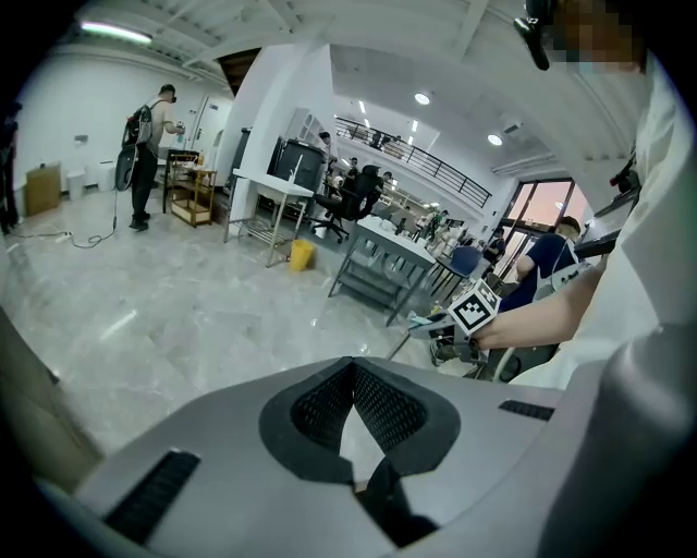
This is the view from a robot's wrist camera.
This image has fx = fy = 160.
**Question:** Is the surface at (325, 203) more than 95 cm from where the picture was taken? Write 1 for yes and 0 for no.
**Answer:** 1

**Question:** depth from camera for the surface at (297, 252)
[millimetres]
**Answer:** It's roughly 1660 mm from the lens.

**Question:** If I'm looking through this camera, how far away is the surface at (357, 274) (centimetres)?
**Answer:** Its depth is about 188.7 cm.

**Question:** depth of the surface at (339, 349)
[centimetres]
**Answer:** Approximately 115.4 cm.

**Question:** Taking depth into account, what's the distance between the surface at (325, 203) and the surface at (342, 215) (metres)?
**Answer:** Roughly 0.264 m.

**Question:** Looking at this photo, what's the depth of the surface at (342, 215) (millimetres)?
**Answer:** Approximately 2010 mm.

